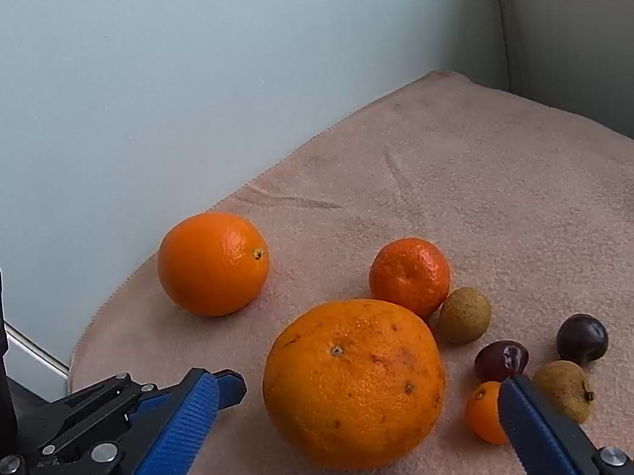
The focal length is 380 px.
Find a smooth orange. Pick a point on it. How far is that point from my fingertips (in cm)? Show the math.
Where the fingertips would meet: at (357, 376), depth ≈ 12.9 cm
Smooth orange: at (353, 376), depth ≈ 12.7 cm
Ahead = object depth - fingertip depth = 12.7 - 12.9 = -0.2 cm
Right of the fingertips ≈ -0.1 cm
Down from the fingertips ≈ 0.0 cm
Straight-line distance = sqrt(ahead^2 + right^2 + down^2) = sqrt((-0.2)^2 + (-0.1)^2 + 0.0^2) = 0.2 cm
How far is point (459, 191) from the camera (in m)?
0.243
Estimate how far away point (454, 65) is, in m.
0.379
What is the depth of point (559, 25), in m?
0.319
